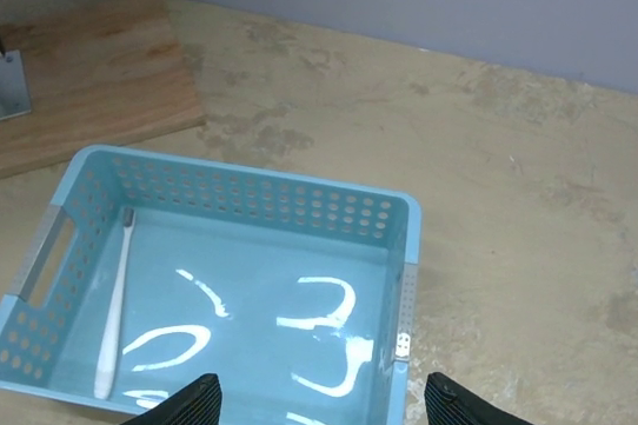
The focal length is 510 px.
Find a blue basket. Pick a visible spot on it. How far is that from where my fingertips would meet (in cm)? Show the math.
Where the fingertips would meet: at (323, 379), depth: about 14.6 cm
Blue basket: at (268, 303), depth: about 46.3 cm
Forward = object depth - fingertip depth = 46.3 - 14.6 = 31.7 cm
Right of the fingertips: about -5.4 cm
Down from the fingertips: about 0.9 cm
Total distance = sqrt(forward^2 + right^2 + down^2) = sqrt(31.7^2 + (-5.4)^2 + 0.9^2) = 32.2 cm
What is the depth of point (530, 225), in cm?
51.9
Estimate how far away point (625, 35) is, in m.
0.560
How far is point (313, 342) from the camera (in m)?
0.448
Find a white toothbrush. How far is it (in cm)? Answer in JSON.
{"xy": [112, 329], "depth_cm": 44.0}
